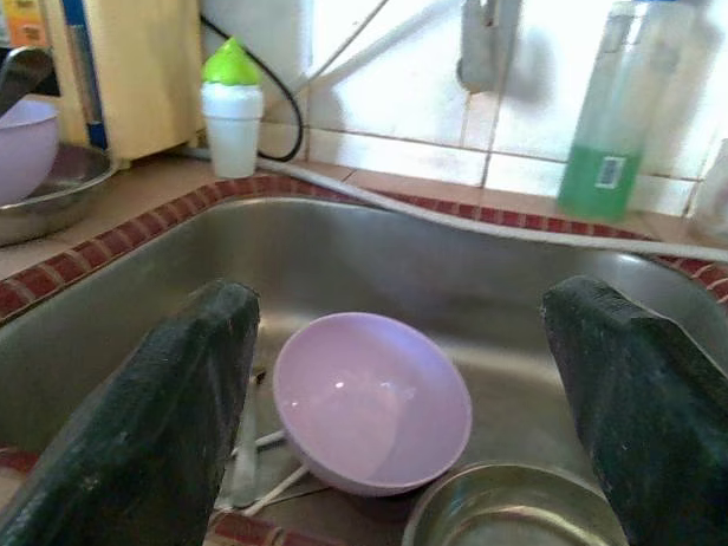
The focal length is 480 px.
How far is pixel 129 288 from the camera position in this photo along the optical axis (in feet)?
1.02

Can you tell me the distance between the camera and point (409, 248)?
418 mm

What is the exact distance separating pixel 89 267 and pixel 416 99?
1.054ft

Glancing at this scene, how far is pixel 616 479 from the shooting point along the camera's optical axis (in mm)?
75

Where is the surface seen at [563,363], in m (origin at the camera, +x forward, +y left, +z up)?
(0.094, -0.040, -0.018)

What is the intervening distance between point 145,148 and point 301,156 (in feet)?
0.51

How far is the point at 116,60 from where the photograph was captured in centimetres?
34.9

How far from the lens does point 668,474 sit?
63 mm

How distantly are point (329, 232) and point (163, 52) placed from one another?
0.666 feet

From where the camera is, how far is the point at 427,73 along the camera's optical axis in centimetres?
44.3

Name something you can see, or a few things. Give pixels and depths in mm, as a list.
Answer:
- metal bowl [520,514]: 301 mm

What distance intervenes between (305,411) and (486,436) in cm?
15.3

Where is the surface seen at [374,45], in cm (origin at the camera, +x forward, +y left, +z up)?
(44.2, -0.9, 21.5)

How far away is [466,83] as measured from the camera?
14.92 inches

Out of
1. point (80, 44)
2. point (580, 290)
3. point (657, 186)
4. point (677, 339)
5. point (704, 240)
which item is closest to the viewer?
point (677, 339)

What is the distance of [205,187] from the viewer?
399 millimetres

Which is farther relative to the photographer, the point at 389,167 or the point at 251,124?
the point at 389,167

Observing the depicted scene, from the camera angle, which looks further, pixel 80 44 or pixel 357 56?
pixel 357 56
